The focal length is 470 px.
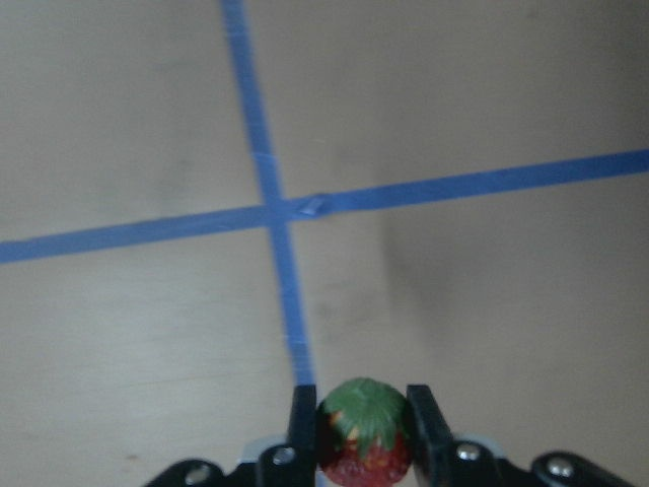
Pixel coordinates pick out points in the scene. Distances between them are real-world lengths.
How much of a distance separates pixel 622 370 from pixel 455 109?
14.5cm

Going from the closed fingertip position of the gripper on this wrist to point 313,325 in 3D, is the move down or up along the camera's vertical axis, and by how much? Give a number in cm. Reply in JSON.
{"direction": "up", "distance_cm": 2.0}

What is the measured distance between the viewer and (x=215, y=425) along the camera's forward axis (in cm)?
23.0

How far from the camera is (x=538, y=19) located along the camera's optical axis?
0.197m

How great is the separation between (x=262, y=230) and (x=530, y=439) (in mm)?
163

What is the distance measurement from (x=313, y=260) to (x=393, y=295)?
40 millimetres

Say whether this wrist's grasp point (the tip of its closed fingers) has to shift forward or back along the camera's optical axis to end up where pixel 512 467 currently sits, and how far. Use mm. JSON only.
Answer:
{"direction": "back", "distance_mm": 44}

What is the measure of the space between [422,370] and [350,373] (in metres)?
0.034

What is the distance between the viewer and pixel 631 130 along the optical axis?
203 mm

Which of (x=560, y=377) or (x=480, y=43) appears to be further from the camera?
(x=560, y=377)

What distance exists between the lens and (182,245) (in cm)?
21.7

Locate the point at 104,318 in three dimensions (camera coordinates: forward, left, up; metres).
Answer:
(0.223, 0.105, -0.035)

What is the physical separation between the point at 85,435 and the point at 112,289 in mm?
77

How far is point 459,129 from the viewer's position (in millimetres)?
205

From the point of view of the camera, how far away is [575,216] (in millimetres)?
209

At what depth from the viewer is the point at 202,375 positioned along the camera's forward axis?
226 millimetres

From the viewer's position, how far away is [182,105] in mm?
207

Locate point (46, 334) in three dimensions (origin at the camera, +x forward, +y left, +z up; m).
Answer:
(0.225, 0.134, -0.043)

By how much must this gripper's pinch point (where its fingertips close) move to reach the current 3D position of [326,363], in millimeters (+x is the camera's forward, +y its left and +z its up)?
(63, 12, 2)

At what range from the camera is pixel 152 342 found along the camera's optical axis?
0.736ft

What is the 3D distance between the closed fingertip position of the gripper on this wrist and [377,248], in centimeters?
7.9

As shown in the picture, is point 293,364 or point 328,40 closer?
point 328,40

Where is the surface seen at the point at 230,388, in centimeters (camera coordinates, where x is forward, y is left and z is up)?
(22.7, 4.6, -6.9)

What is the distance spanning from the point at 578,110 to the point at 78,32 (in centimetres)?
21.9
